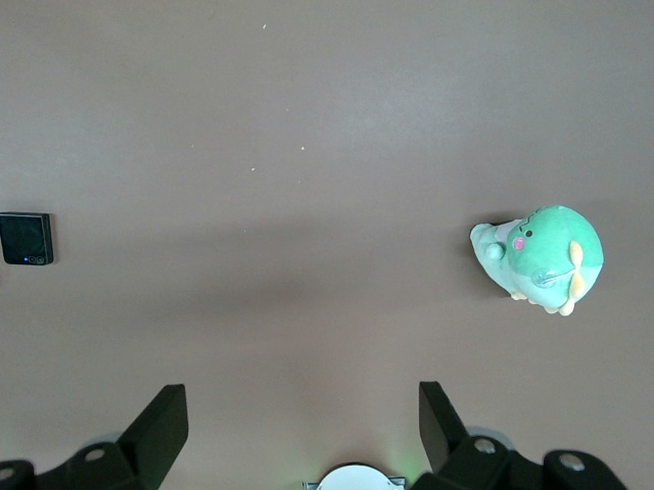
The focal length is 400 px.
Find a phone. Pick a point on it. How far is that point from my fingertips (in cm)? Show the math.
Where the fingertips would meet: at (303, 390), depth ~ 16.4 cm
Phone: at (27, 238), depth ~ 63.0 cm
Forward = object depth - fingertip depth = 63.0 - 16.4 = 46.6 cm
Right of the fingertips ~ -47.6 cm
Down from the fingertips ~ -7.3 cm
Distance = sqrt(forward**2 + right**2 + down**2) = sqrt(46.6**2 + (-47.6)**2 + (-7.3)**2) = 67.0 cm
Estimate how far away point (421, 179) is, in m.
0.605
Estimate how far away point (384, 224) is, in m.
0.622
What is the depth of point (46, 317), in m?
0.677
